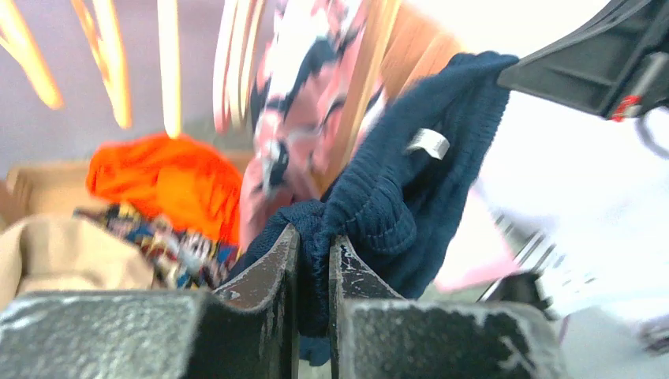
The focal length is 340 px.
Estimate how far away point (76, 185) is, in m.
0.614
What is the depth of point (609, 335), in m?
0.698
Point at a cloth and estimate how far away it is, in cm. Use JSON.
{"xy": [394, 203], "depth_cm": 16.8}
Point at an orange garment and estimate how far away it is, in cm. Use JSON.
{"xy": [166, 174], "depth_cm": 57.7}
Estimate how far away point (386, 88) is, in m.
0.805
